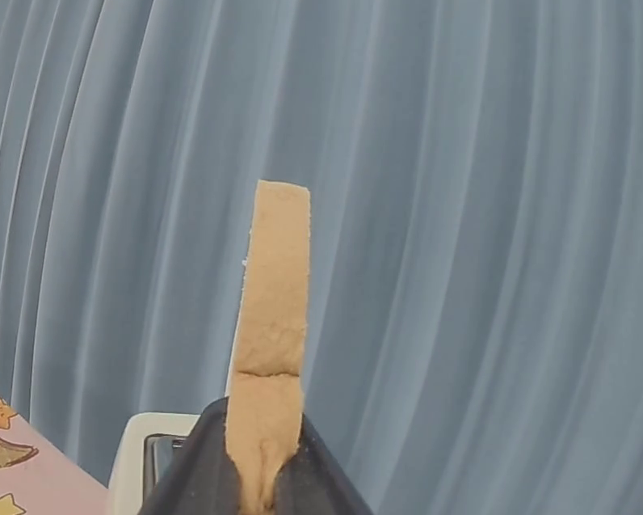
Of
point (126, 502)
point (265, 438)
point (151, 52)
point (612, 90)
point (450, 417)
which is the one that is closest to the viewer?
point (265, 438)

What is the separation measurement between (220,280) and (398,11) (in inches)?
26.12

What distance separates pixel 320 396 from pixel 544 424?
1.356 ft

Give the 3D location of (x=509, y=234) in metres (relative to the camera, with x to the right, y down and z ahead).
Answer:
(0.332, -0.033, 0.722)

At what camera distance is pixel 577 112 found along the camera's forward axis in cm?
65.0

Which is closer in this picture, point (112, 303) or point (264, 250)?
point (264, 250)

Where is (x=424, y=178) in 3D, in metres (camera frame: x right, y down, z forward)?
(0.190, -0.141, 0.756)

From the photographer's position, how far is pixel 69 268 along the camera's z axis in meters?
1.04

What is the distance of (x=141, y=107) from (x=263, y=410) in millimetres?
1041

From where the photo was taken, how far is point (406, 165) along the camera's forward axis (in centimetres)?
77.0

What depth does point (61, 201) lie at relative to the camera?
39.76 inches

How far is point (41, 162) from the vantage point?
1.07 meters

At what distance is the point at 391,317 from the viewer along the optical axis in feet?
2.61

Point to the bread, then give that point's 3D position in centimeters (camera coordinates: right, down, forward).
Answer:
(271, 329), at (-0.9, 1.4, 7.8)

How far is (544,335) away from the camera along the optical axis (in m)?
0.69

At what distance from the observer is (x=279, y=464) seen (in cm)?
7.2

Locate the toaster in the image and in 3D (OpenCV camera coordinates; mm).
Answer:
(151,463), at (-98, 127, 230)

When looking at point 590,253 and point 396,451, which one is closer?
point 590,253

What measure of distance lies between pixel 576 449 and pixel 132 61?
1.34 m
